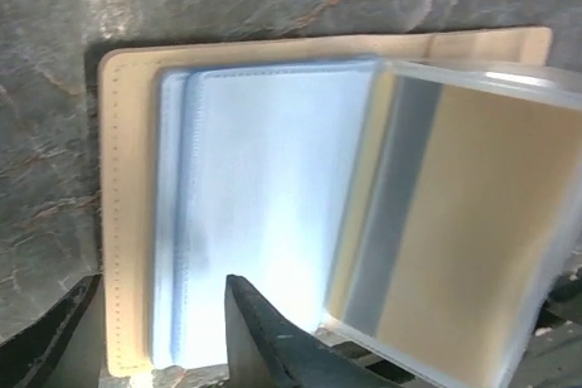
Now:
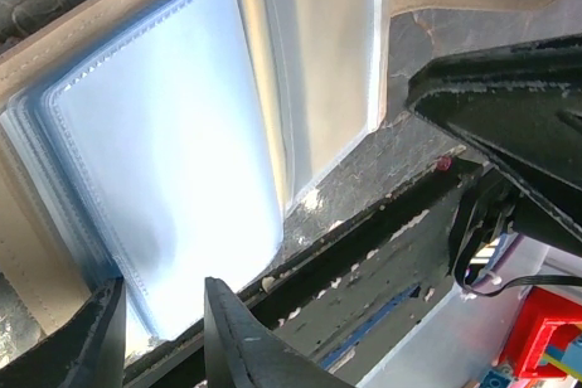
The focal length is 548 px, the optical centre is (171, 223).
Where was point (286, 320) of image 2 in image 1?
hidden
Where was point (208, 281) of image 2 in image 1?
moved
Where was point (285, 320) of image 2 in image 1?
hidden
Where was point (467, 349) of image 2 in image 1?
out of view
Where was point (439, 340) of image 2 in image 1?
out of view
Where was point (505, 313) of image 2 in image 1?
out of view
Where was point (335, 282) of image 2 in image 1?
hidden
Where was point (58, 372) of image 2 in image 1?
on the gripper
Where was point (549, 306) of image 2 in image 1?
out of view
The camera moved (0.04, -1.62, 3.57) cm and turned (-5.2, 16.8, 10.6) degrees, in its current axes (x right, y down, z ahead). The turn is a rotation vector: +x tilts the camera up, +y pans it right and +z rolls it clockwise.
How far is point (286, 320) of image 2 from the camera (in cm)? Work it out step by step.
Match in image 1: hidden, so can't triangulate
Depth ≈ 25.0 cm
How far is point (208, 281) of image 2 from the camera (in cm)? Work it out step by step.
Match in image 1: it moved, so can't triangulate
Depth ≈ 14.2 cm
